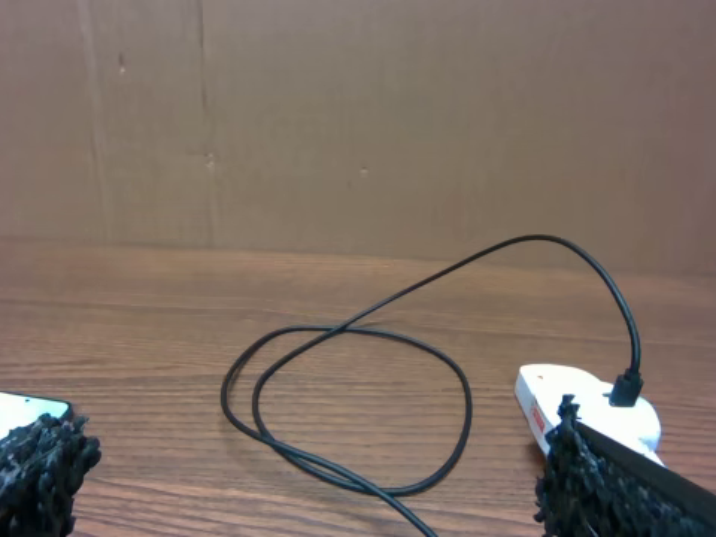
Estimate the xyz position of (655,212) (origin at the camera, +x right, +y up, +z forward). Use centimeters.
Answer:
(36.4, 6.9, 62.2)

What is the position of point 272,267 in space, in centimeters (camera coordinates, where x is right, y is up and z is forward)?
(-10.7, 0.1, 59.4)

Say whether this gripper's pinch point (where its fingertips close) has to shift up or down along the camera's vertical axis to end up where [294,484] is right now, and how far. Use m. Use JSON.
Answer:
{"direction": "down", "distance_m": 0.103}

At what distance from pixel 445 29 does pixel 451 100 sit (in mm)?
76

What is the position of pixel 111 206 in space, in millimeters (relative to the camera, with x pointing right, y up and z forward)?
(-328, 82, 616)

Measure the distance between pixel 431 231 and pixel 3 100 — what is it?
56.1 cm

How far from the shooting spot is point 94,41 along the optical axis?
0.534 m

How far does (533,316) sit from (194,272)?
0.385 metres

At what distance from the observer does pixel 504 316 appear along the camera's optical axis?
0.521 metres

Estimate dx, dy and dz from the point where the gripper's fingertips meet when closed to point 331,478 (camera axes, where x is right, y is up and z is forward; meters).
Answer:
(-0.009, -0.100, 0.216)

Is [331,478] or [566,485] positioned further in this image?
[331,478]

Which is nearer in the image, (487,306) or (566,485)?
(566,485)

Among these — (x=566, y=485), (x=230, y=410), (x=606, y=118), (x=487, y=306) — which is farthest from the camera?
(x=606, y=118)

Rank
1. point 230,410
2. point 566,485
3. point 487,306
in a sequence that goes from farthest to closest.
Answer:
1. point 487,306
2. point 230,410
3. point 566,485

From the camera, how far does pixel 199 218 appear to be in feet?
2.043

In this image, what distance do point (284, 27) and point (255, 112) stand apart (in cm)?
9.9

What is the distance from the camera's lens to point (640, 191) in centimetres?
61.2

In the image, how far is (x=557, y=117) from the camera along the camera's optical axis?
1.890 ft

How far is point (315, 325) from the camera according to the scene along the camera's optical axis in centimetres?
47.4

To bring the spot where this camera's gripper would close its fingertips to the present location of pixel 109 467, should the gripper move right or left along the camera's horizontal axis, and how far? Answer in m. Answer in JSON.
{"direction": "left", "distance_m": 0.154}

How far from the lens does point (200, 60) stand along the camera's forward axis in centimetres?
54.5

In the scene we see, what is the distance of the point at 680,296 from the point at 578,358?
22.9 centimetres

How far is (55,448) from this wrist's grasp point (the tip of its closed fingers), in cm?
4.7

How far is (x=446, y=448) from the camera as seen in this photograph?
345 millimetres

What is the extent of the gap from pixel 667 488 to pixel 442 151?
0.551m

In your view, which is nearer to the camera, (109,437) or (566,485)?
(566,485)

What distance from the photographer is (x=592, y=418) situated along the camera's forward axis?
30.4 cm
